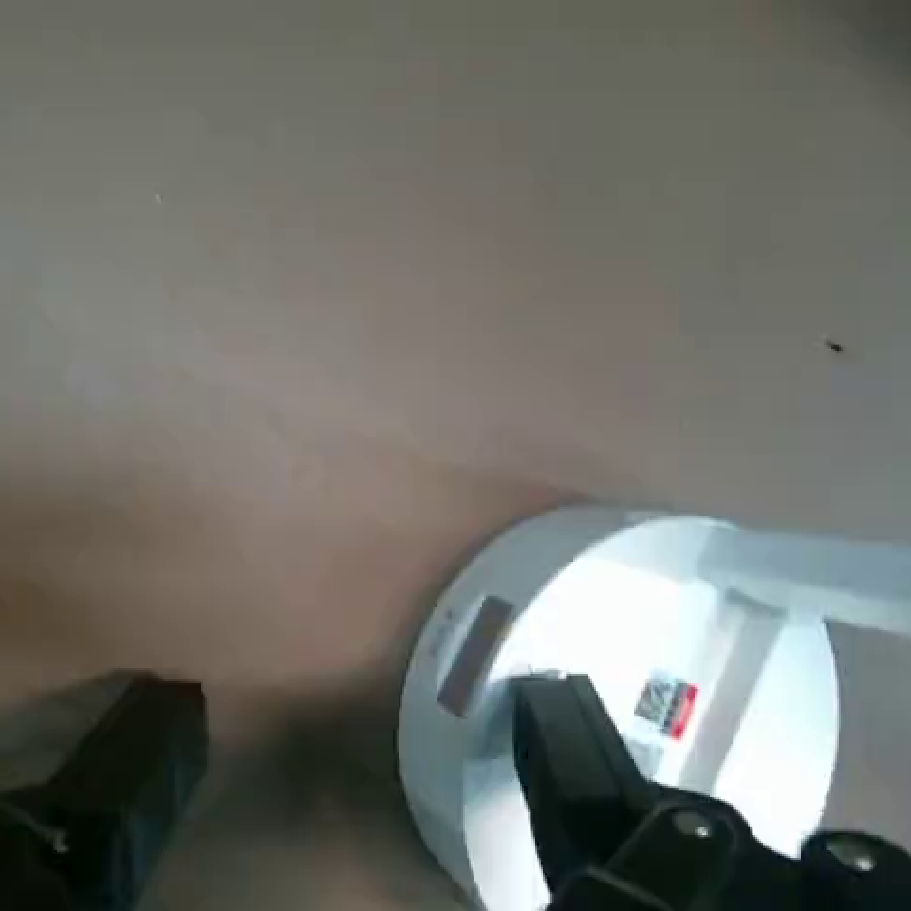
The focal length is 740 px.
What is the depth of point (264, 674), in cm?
17.4
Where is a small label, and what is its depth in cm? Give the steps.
Pixel: (667, 705)
Edges: (655, 729), (677, 677)
Span in the image = √((677 - 655)² + (729 - 677)²) = 56 px
Real span ≈ 1.4 cm
Distance = focal length · real span / span in the image = 740 · 1.4 / 56 = 18.5 cm
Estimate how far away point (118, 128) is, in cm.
15.7
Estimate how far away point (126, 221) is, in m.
0.16
